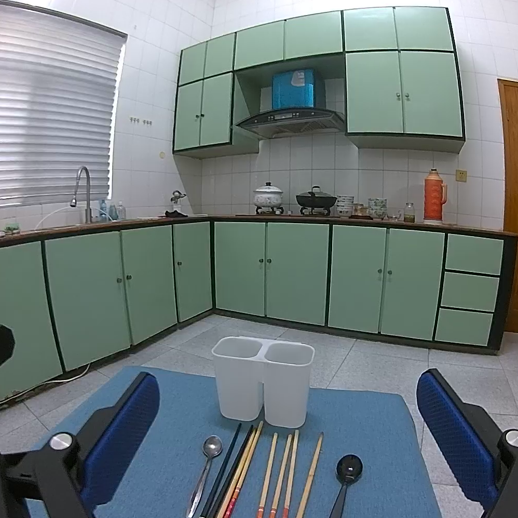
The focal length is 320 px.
The breadth of the white twin-cup holder located at <257, 371> is about 14.0 centimetres.
Taking depth into account, the metal spoon located at <211, 446> and the white twin-cup holder located at <257, 371> are 13.3 centimetres apart.
